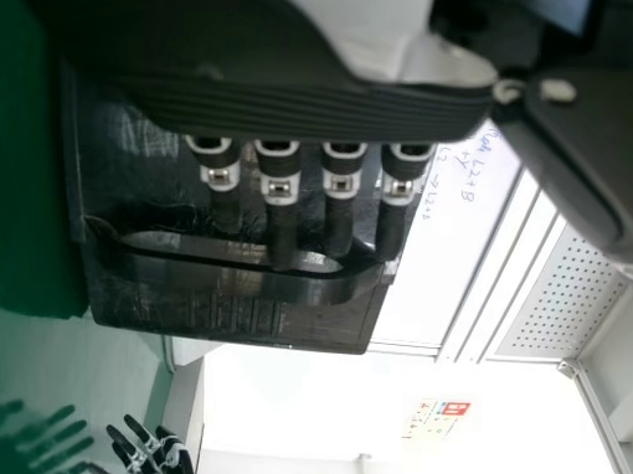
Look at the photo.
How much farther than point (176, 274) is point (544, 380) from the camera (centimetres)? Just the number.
81.8

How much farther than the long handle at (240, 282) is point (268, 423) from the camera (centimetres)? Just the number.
89.6

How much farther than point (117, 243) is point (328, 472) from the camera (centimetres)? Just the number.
100.4

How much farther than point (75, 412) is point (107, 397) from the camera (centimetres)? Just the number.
9.3

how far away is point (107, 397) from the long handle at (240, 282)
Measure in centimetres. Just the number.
28.3

